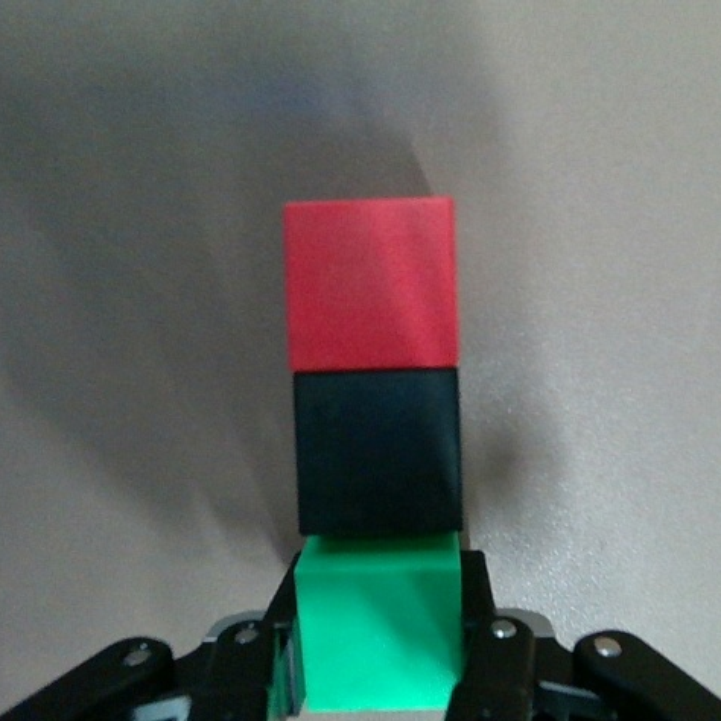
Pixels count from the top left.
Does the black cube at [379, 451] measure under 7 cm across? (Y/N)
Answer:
Y
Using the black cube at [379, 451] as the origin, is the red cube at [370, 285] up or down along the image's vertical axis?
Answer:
up
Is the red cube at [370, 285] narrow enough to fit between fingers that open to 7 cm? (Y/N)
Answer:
Y
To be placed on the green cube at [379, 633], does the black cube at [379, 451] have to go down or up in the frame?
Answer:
down
